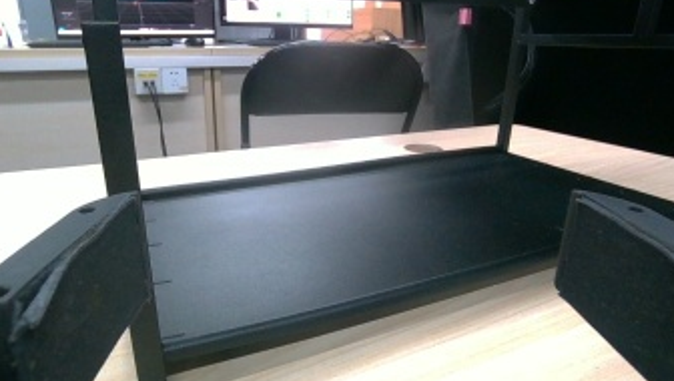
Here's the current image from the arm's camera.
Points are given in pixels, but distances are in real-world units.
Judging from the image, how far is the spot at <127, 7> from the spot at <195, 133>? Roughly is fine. About 64 centimeters.
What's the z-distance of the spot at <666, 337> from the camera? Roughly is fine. About 7 centimeters.
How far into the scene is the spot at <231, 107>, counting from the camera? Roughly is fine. Roughly 159 centimeters.
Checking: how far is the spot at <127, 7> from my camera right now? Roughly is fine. Looks like 168 centimeters.
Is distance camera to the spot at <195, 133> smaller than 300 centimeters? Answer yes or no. yes
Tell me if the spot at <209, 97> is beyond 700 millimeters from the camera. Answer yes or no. yes
